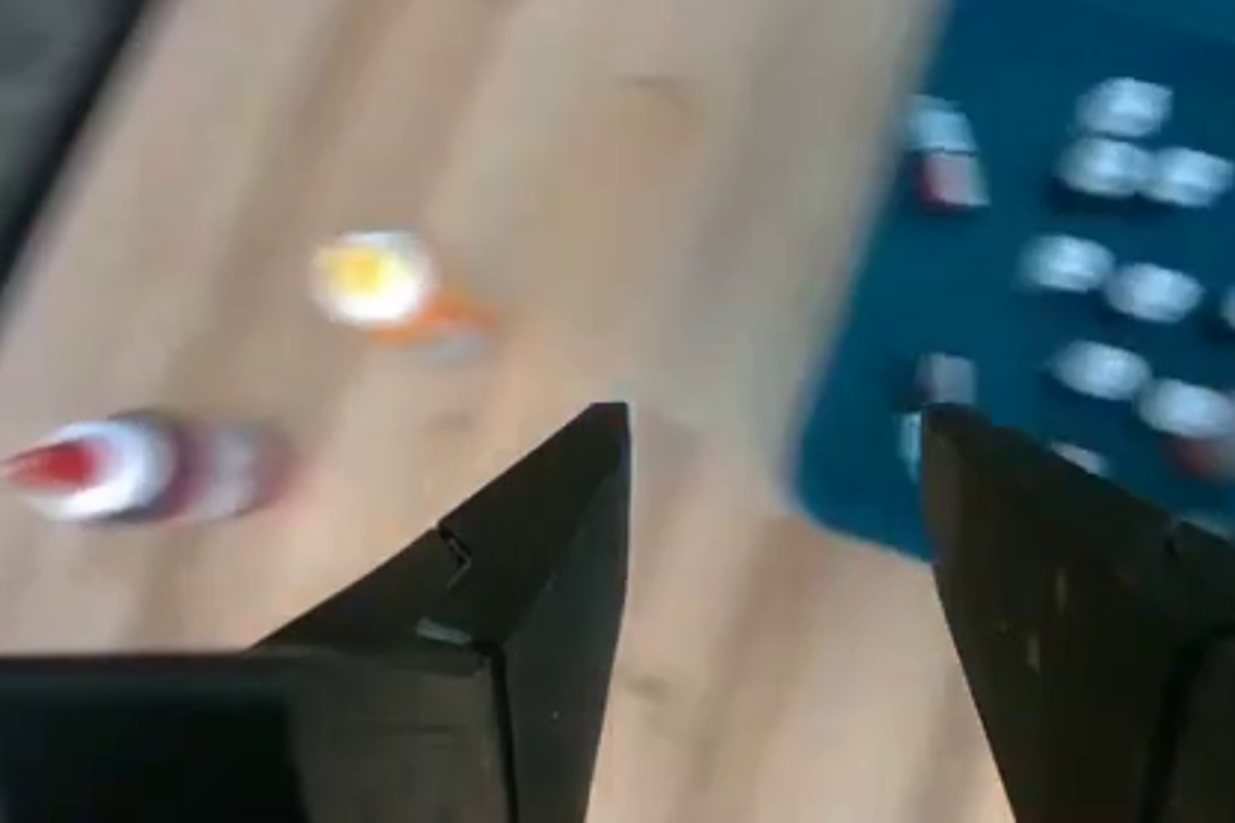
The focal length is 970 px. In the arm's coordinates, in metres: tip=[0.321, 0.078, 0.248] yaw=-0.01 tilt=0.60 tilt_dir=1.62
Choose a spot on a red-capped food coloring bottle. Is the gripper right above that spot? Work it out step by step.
Red-capped food coloring bottle: pixel (131, 469)
Going straight down, the gripper lands at: (757, 509)
Gap right in the image ~ -0.177 m
Gap up in the image ~ 0.007 m
Image right, in the arm's axes = (cos(yaw), sin(yaw)) = (cos(-0.01), sin(-0.01)) = (1.000, -0.010)
Image up, in the arm's axes = (-sin(yaw), cos(yaw)) = (0.010, 1.000)
Move = gap right * image right + gap up * image up = -0.177 * (1.000, -0.010) + 0.007 * (0.010, 1.000) = (-0.177, 0.009) m
Goal = tip + move = (0.321, 0.078) + (-0.177, 0.009) = (0.144, 0.087) m
Distance to move = sqrt((-0.177)**2 + 0.009**2) = 0.177 m
Lined up (within 0.02 m)? 0.177 >= 0.02, so no
